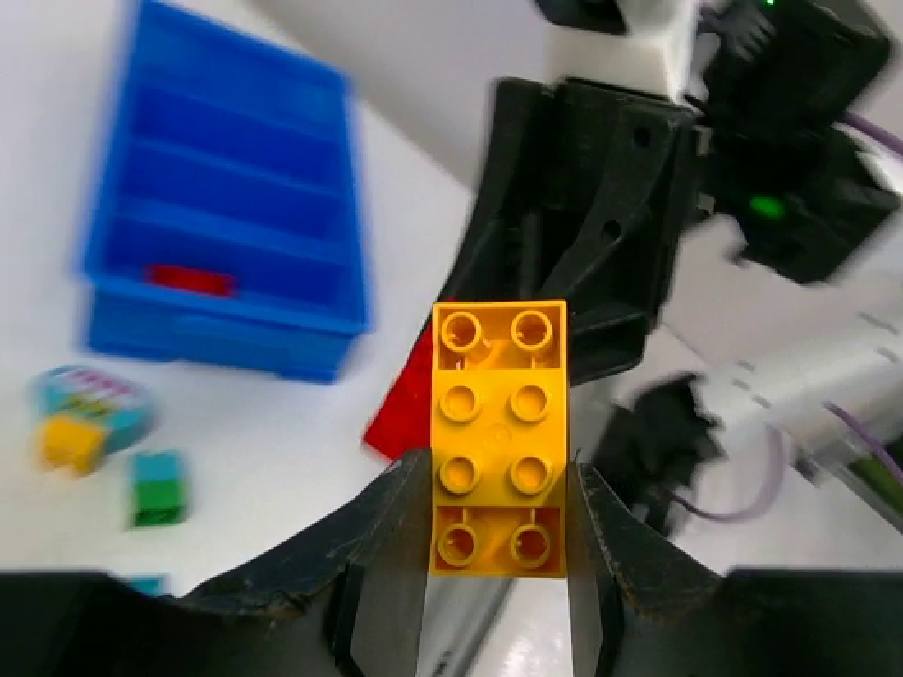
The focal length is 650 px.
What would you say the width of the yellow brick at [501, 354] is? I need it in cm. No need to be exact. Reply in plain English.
From the image, the width of the yellow brick at [501, 354] is estimated at 3 centimetres.
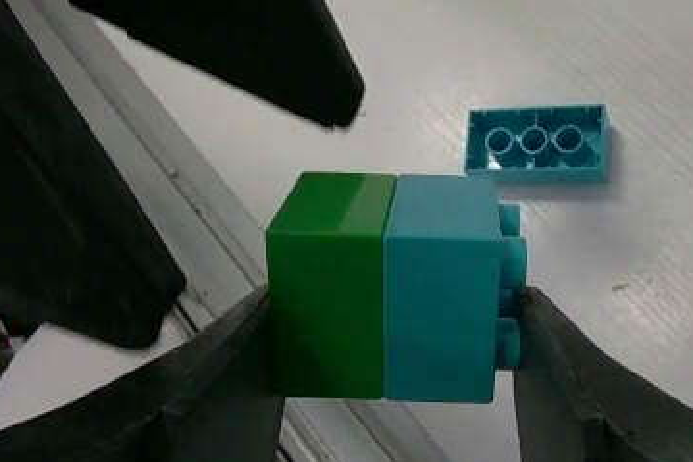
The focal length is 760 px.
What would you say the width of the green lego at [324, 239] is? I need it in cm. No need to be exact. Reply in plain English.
From the image, the width of the green lego at [324, 239] is estimated at 2 centimetres.
